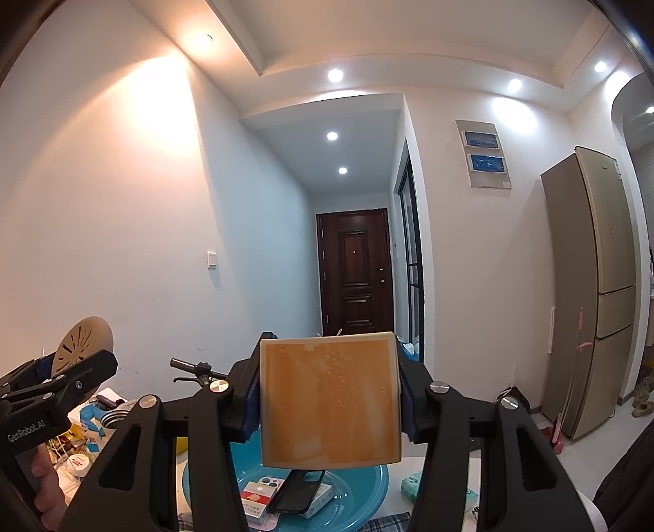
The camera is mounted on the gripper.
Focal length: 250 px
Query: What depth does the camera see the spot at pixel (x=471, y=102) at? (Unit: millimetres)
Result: Roughly 1261 mm from the viewpoint.
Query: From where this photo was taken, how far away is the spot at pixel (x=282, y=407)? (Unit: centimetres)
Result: About 8.0 cm from the camera.
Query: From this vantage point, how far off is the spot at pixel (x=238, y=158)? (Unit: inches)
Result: Estimated at 64.6 in.
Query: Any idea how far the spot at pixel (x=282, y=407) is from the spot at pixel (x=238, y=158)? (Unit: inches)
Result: That's roughly 74.9 in.
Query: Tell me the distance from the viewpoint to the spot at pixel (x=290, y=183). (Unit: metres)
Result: The camera is 2.880 m from the spot at pixel (x=290, y=183).
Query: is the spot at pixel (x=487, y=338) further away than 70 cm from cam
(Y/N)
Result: Y.
